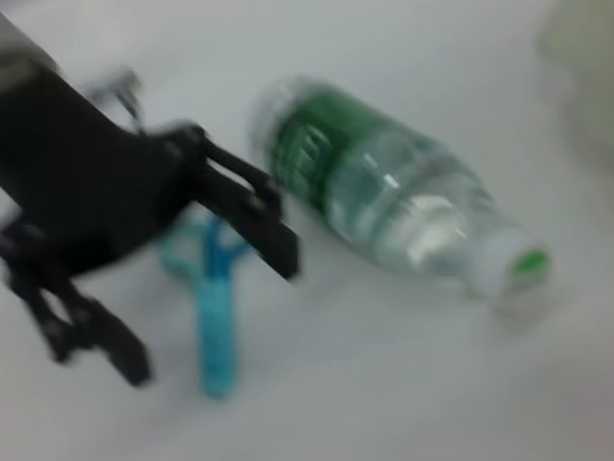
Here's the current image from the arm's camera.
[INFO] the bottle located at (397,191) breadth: 61 millimetres
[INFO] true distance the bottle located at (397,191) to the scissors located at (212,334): 110 millimetres
